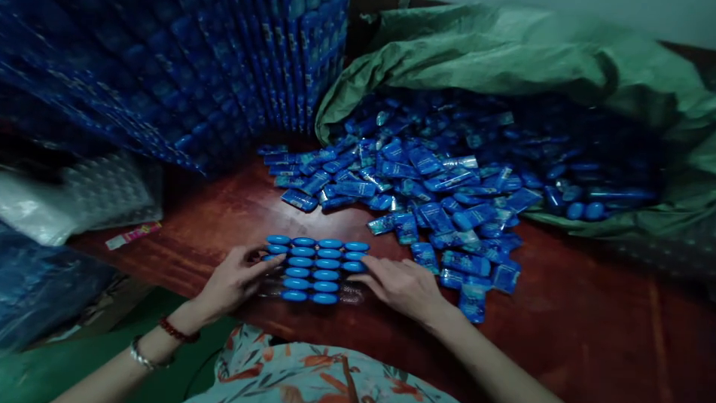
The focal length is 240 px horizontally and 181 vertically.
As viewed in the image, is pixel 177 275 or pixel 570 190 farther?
pixel 570 190

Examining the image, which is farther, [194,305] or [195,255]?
[195,255]

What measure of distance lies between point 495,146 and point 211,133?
0.527 m

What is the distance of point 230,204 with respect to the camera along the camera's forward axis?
17.06 inches

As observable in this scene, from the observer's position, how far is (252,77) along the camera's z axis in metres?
0.396

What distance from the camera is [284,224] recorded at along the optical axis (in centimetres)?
43.6

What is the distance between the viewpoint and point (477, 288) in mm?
405

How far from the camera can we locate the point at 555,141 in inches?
18.60

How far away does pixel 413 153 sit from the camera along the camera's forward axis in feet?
1.494

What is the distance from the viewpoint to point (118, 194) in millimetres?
351

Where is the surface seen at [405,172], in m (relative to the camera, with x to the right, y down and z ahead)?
(0.080, -0.067, 0.439)

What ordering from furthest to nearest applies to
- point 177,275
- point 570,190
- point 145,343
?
1. point 570,190
2. point 177,275
3. point 145,343

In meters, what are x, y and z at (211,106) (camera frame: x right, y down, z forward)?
(-0.240, -0.209, 0.354)

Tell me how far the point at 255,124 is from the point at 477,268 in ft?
1.808

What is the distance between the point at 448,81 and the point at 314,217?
1.165ft

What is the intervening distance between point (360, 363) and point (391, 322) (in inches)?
4.13

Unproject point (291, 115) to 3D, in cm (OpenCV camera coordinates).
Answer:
(-13.7, -23.4, 46.7)

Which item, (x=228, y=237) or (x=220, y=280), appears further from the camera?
(x=228, y=237)

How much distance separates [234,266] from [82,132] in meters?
0.428

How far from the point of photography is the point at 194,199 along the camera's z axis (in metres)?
0.427

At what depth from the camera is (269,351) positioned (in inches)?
11.82

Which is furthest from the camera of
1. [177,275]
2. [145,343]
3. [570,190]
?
[570,190]

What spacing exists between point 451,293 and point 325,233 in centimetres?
24.8
